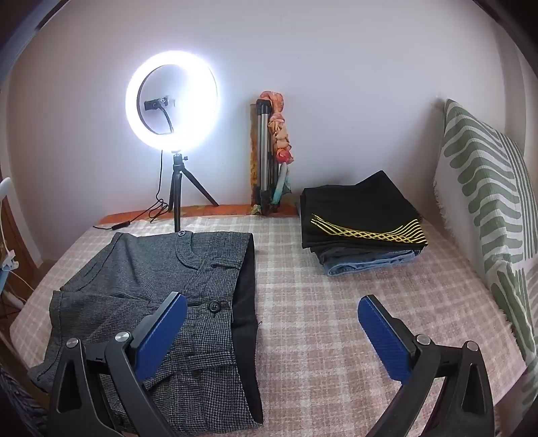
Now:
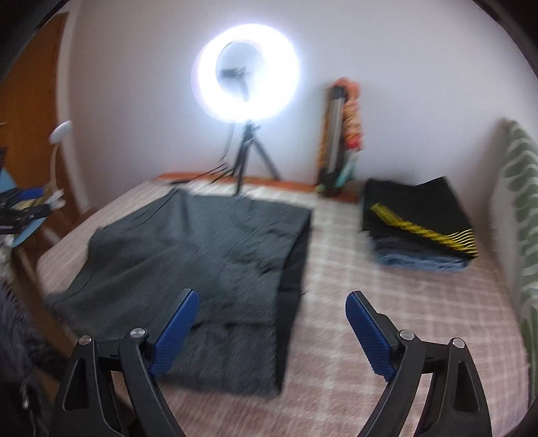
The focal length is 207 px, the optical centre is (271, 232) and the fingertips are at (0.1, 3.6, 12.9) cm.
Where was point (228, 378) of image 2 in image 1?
[211, 421]
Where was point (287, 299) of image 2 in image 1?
[244, 333]
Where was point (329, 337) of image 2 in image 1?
[293, 360]
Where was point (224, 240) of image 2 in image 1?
[173, 283]
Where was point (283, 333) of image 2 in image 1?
[248, 367]
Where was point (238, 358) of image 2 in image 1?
[213, 401]
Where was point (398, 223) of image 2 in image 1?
[341, 230]
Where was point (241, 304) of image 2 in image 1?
[203, 349]
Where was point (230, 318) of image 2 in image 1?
[196, 364]
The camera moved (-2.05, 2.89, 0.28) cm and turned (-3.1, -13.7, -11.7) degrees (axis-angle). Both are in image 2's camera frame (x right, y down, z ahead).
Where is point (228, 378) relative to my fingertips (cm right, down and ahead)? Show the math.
Same point in image 1: (211, 421)
Lens distortion: too large to triangulate
Depth by eye ≈ 15.0 cm
Right of the camera ≈ -3.9 cm
Down from the camera ≈ 13.2 cm
From the fingertips = (right, down, depth) − fingertips = (-3.9, 13.2, 15.0) − (0.1, 3.6, 12.9) = (-4.0, 9.6, 2.1) cm
Between the fingers? no
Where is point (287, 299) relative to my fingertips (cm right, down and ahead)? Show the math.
Same point in image 1: (244, 333)
Lens distortion: too large to triangulate
Depth by eye ≈ 23.0 cm
Right of the camera ≈ 1.9 cm
Down from the camera ≈ 7.7 cm
From the fingertips = (right, down, depth) − fingertips = (1.9, 7.7, 23.0) − (0.1, 3.6, 12.9) = (1.8, 4.1, 10.1) cm
Between the fingers? no
